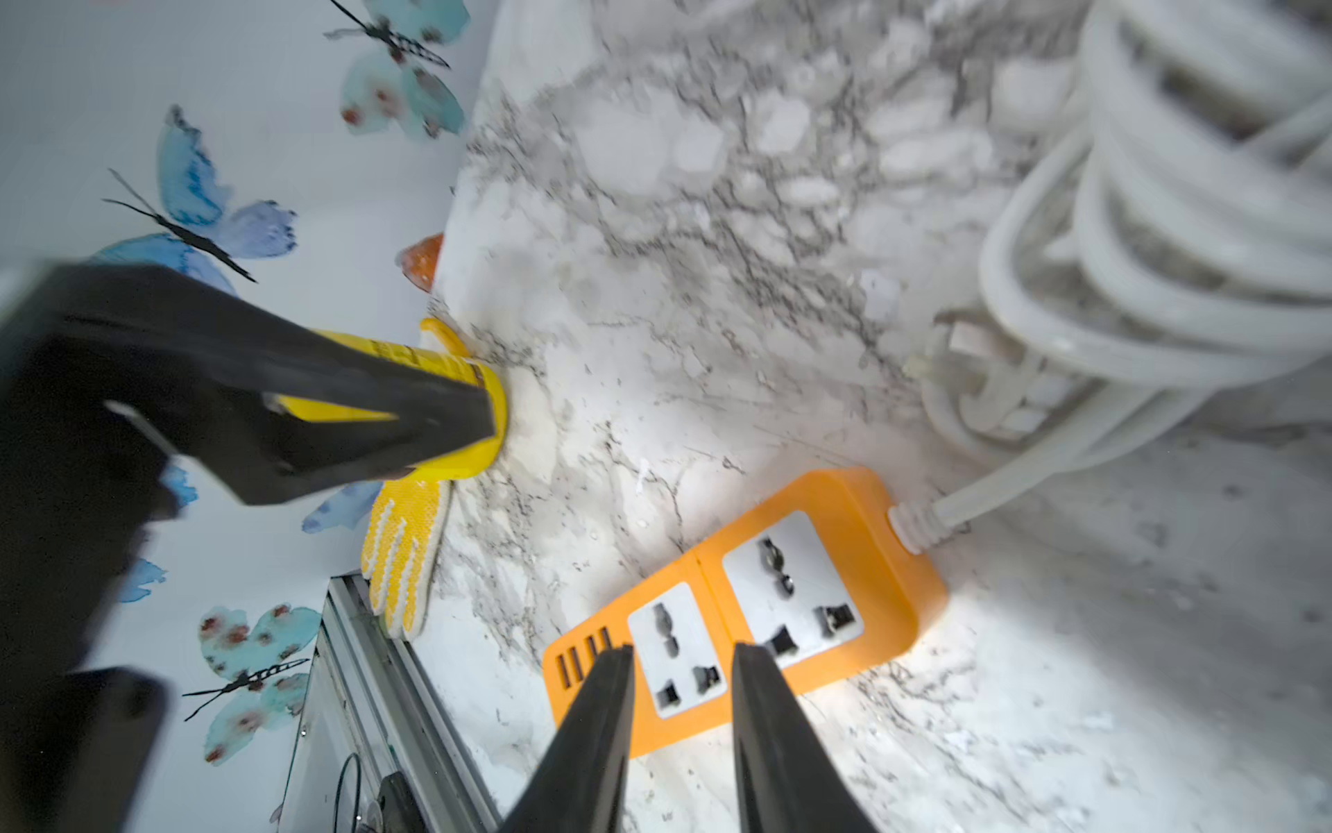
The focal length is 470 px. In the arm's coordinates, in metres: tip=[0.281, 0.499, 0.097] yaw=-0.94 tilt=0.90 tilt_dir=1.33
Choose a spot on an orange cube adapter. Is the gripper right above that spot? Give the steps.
Orange cube adapter: pixel (807, 582)
Where the gripper would land: (786, 629)
Gap right in the image ≈ 0.007 m
Gap up in the image ≈ 0.012 m
Image right, in the arm's axes = (cos(yaw), sin(yaw)) = (cos(-0.94), sin(-0.94)) = (0.590, -0.808)
Image up, in the arm's axes = (-sin(yaw), cos(yaw)) = (0.808, 0.590)
Move = gap right * image right + gap up * image up = 0.007 * (0.590, -0.808) + 0.012 * (0.808, 0.590) = (0.014, 0.001) m
Target = tip + move = (0.281, 0.499) + (0.014, 0.001) = (0.295, 0.500) m
Length of the move = sqrt(0.014^2 + 0.001^2) = 0.014 m
Lined up (within 0.02 m)? 0.014 < 0.02, so yes
